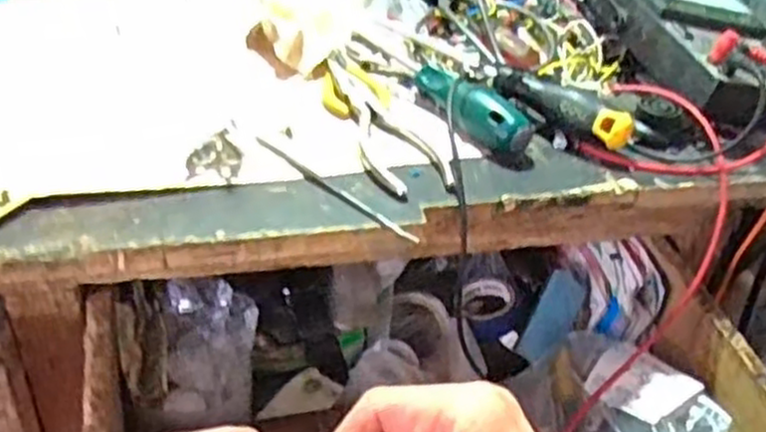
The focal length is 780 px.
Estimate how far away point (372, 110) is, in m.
0.48
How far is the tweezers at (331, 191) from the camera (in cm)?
43.2
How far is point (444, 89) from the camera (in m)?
0.50
